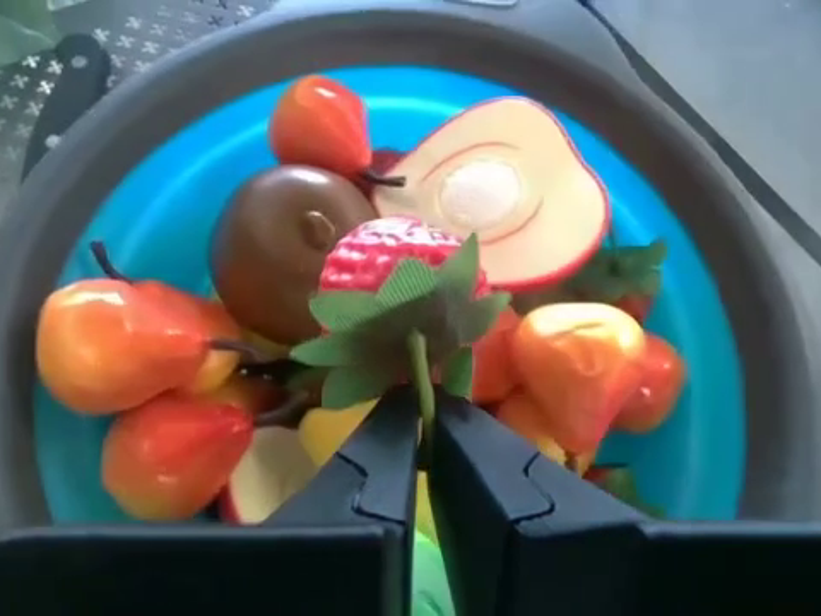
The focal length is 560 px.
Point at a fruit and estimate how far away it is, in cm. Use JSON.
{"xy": [178, 438], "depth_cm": 13.1}
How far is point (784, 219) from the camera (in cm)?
138.8
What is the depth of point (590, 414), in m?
0.126
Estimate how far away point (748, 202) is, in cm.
15.2
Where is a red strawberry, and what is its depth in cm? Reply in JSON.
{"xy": [387, 240], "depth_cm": 11.1}
